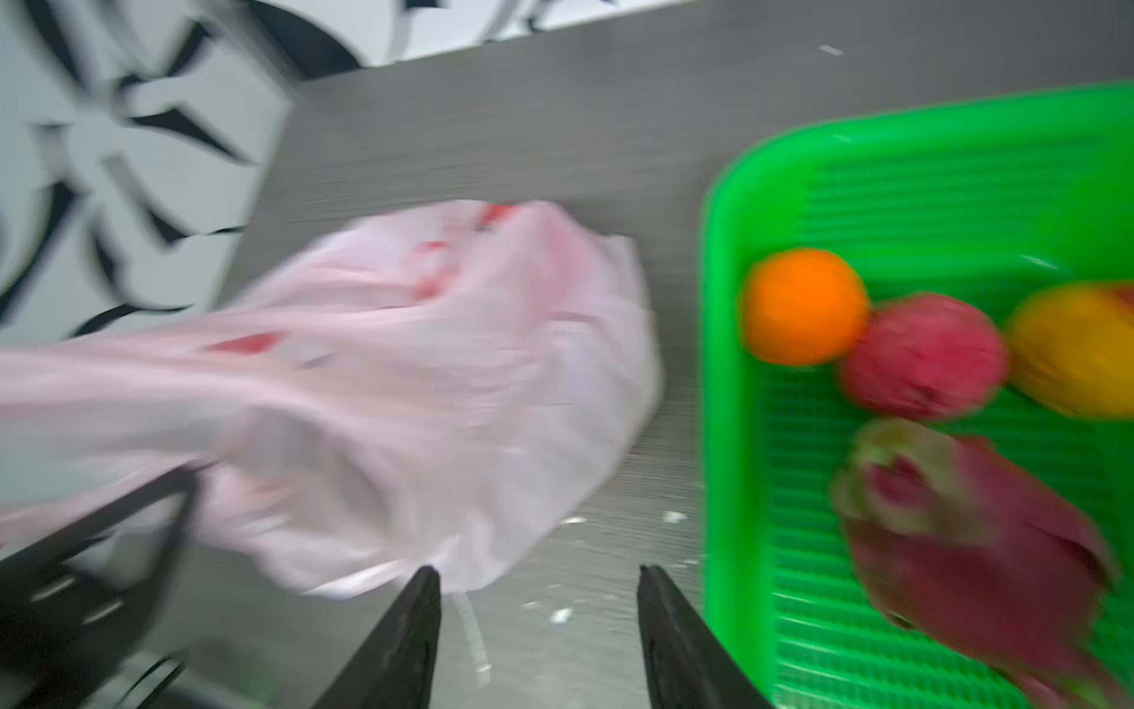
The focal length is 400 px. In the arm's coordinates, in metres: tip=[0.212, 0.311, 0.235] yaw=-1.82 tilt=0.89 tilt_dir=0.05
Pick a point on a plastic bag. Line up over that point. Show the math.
Plastic bag: at (502, 390)
Going straight down, the gripper lands at: (653, 546)
Gap right in the picture ≈ -0.062 m
Gap up in the picture ≈ 0.078 m
Picture right, in the arm's axes = (cos(yaw), sin(yaw)) = (cos(-1.82), sin(-1.82)) = (-0.247, -0.969)
Picture up, in the arm's axes = (-sin(yaw), cos(yaw)) = (0.969, -0.247)
Move = gap right · picture right + gap up · picture up = -0.062 · (-0.247, -0.969) + 0.078 · (0.969, -0.247) = (0.091, 0.041) m
Goal = tip + move = (0.212, 0.311) + (0.091, 0.041) = (0.303, 0.352) m
Length of the move = √(0.091² + 0.041²) = 0.100 m
Lined up before the move (within 0.02 m)? 0.100 ≥ 0.02, so no
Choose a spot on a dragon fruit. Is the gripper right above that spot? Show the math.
Dragon fruit: at (986, 565)
Going straight down, the gripper lands at: (653, 546)
Gap right in the picture ≈ 0.148 m
Gap up in the picture ≈ -0.001 m
Picture right, in the arm's axes = (cos(yaw), sin(yaw)) = (cos(-1.82), sin(-1.82)) = (-0.247, -0.969)
Picture up, in the arm's axes = (-sin(yaw), cos(yaw)) = (0.969, -0.247)
Move = gap right · picture right + gap up · picture up = 0.148 · (-0.247, -0.969) + (-0.001) · (0.969, -0.247) = (-0.038, -0.143) m
Goal = tip + move = (0.212, 0.311) + (-0.038, -0.143) = (0.174, 0.168) m
Length of the move = √((-0.038)² + (-0.143)²) = 0.148 m
Lined up (within 0.02 m)? 0.148 ≥ 0.02, so no
